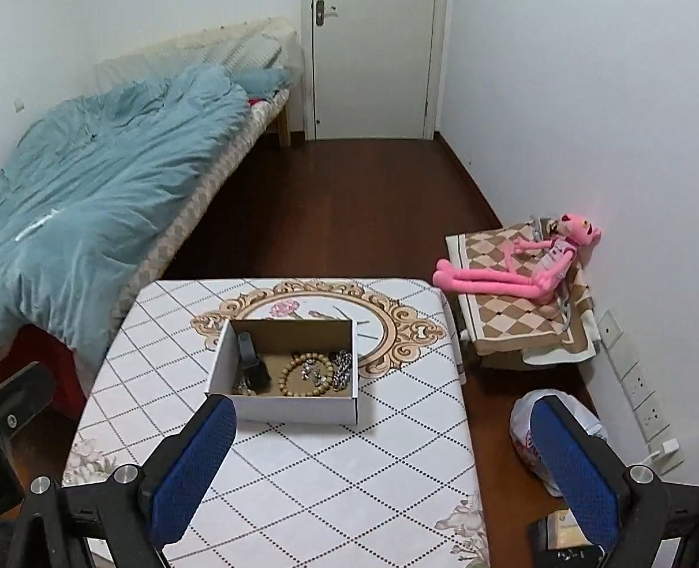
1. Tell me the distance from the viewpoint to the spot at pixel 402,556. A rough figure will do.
As far as I can tell, the spot at pixel 402,556 is 30 cm from the camera.
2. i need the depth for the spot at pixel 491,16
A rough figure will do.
Relative to the camera, the spot at pixel 491,16 sits at a depth of 123 cm.
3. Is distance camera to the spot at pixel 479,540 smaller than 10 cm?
No.
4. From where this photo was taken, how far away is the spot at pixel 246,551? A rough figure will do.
From the lens, the spot at pixel 246,551 is about 30 cm away.
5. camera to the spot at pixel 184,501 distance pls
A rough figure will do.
The camera sees the spot at pixel 184,501 at a depth of 7 cm.
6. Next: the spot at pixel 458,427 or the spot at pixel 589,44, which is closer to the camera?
For the spot at pixel 458,427 versus the spot at pixel 589,44, closer to the camera is the spot at pixel 458,427.
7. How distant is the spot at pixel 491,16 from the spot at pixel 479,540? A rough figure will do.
distance from the spot at pixel 479,540 to the spot at pixel 491,16 is roughly 188 cm
